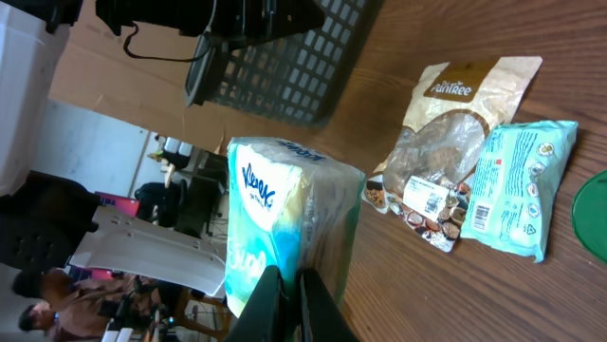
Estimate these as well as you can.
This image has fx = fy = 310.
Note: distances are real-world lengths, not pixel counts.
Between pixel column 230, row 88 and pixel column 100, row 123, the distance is 4136 millimetres.
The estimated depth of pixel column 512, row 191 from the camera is 286 millimetres.
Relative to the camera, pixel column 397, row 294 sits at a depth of 390 millimetres.
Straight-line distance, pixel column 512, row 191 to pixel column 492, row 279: 91 millimetres.
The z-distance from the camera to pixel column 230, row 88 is 533 millimetres.
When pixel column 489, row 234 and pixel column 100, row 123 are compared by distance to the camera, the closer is pixel column 489, row 234.
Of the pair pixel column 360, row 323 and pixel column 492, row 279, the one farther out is pixel column 360, row 323.
